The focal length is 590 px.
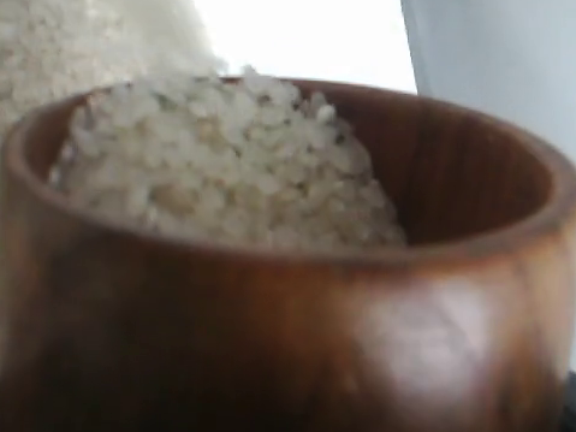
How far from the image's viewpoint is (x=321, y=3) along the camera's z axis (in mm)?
286

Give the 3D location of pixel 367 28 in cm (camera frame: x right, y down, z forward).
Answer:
(4.1, -9.8, 31.4)

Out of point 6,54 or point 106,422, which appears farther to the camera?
point 6,54

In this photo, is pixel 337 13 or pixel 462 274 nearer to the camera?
pixel 462 274

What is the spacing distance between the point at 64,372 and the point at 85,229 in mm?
16

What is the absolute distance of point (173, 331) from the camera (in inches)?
2.15

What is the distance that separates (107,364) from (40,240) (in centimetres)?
1.5

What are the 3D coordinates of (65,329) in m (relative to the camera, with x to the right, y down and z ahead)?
(-0.023, 0.011, 0.059)

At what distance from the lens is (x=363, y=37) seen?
0.312 m

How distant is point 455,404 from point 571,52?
12.93 inches

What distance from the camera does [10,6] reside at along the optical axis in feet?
0.457

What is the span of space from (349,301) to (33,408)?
0.037 m

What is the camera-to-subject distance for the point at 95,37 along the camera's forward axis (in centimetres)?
15.5

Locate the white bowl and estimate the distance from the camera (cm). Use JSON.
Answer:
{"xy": [153, 17], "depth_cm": 16.4}

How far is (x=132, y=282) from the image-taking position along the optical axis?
0.055 metres

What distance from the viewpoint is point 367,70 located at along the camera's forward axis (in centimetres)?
31.7

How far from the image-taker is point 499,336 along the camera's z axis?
0.204 feet

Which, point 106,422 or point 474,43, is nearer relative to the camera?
point 106,422

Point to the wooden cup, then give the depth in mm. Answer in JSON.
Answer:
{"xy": [279, 313], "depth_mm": 54}
